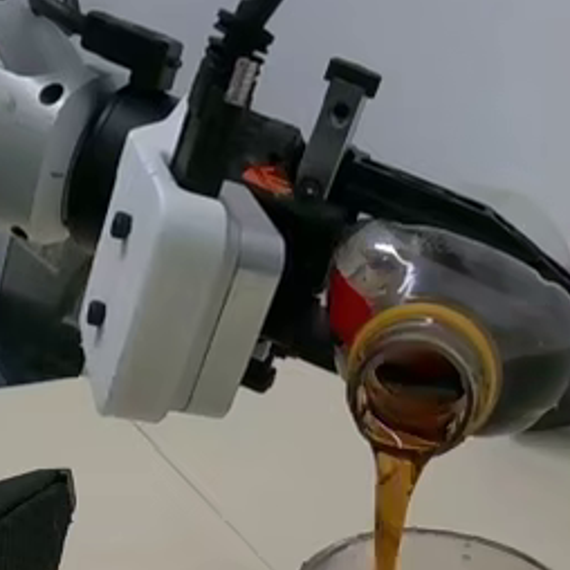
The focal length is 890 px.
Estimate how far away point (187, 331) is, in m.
0.176
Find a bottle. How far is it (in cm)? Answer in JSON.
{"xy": [461, 344], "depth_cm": 17.0}
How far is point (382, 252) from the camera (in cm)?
18.2
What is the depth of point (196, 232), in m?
0.166
